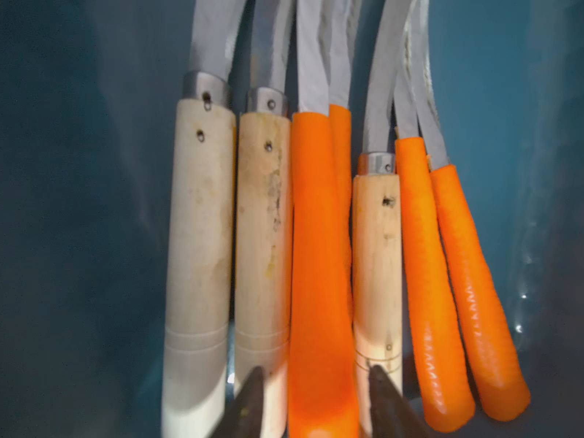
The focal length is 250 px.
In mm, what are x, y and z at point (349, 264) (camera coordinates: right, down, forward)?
(26, 20, 113)

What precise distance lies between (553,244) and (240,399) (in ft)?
0.650

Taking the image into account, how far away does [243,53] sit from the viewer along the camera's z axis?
10.9 centimetres

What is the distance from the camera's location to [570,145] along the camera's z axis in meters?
0.142

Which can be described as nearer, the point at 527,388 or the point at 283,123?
the point at 283,123

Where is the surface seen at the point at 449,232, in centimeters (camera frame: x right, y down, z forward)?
(8.5, 0.7, 13.3)

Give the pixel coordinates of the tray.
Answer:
(28,227)

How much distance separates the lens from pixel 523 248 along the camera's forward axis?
0.157 meters

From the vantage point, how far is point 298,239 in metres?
0.103

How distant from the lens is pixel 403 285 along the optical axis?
0.444 feet

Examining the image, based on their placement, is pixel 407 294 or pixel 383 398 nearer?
pixel 383 398

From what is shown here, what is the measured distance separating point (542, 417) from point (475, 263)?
0.100 m

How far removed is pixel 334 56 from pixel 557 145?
0.147 meters

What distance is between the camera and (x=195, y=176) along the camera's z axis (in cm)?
8.9

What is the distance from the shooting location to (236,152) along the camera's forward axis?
0.102 meters

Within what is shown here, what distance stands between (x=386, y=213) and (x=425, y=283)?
0.048 meters

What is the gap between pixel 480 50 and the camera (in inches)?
5.28

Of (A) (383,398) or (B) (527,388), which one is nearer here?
(A) (383,398)
